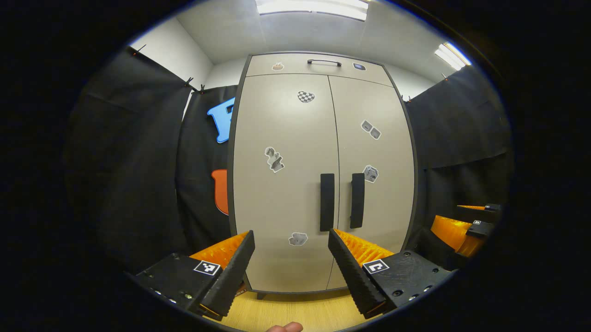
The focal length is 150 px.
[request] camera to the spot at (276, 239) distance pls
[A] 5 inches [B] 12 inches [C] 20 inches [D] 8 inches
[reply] B
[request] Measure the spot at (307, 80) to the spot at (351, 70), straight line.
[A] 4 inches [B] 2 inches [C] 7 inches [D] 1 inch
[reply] C
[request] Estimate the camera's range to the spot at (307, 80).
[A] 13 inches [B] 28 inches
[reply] A
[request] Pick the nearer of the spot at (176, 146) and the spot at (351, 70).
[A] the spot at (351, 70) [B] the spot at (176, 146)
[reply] A
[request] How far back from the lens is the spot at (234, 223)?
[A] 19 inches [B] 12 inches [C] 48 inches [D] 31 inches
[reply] B
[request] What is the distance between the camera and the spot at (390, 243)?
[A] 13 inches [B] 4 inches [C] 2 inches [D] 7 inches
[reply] A
